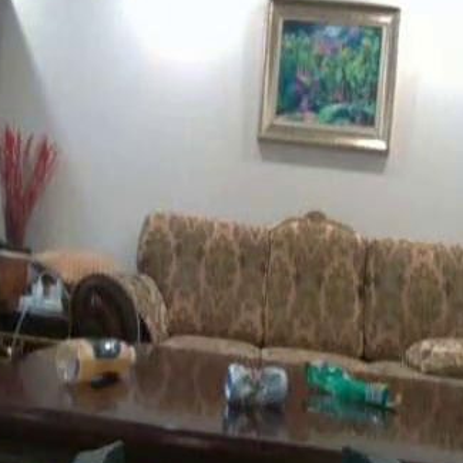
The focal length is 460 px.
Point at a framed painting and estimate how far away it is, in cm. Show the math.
Position in the image: (329, 49)
Opposite edges: (264, 68), (393, 79)
Apparent size = √((393 − 264)² + (79 − 68)²) = 129 px
True size ≈ 78.0 cm
Depth = focal length × true size / apparent size = 460 × 78.0 / 129 = 278.1 cm
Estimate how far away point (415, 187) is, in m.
2.797
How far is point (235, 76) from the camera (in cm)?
288.8
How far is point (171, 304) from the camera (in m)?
2.577
